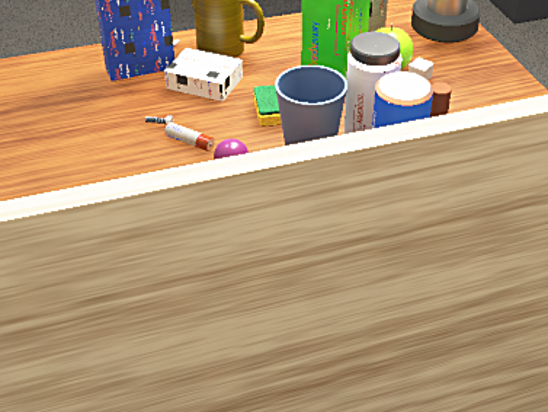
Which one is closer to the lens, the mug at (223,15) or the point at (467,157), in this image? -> the point at (467,157)
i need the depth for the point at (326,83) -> approximately 105.4 centimetres
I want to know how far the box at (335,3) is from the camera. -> approximately 111.4 centimetres
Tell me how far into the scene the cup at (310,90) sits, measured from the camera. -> approximately 106.6 centimetres
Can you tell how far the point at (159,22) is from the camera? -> approximately 118.1 centimetres
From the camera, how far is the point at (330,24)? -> approximately 113.6 centimetres
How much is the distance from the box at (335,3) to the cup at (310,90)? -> approximately 13.4 centimetres
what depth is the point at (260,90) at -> approximately 114.7 centimetres
